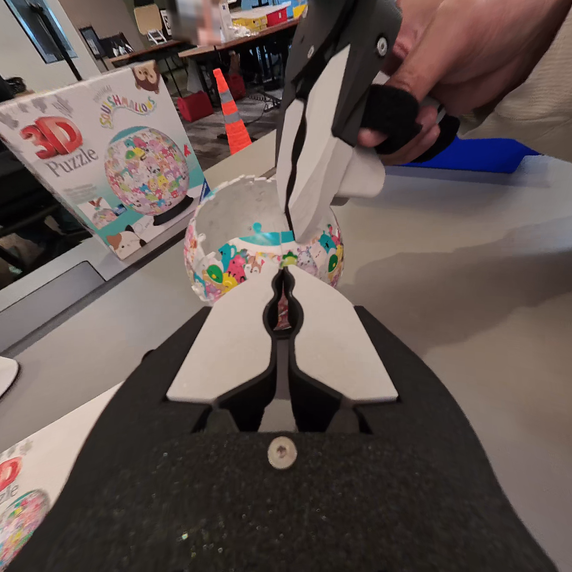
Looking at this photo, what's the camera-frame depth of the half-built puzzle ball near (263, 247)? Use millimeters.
144mm
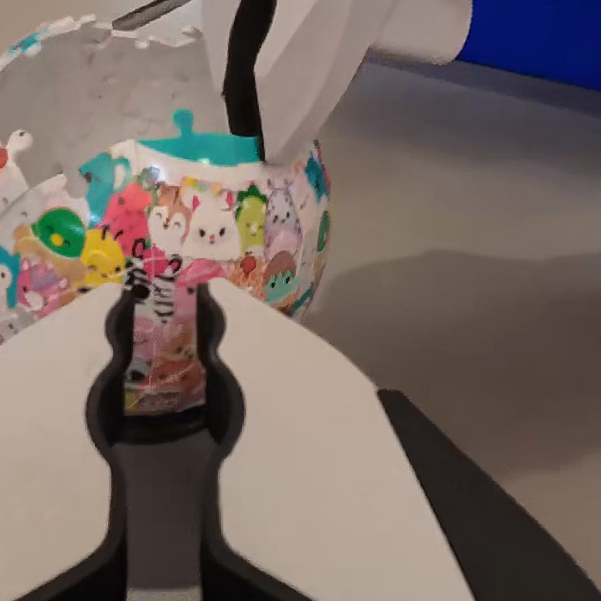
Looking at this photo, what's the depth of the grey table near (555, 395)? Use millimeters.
265mm
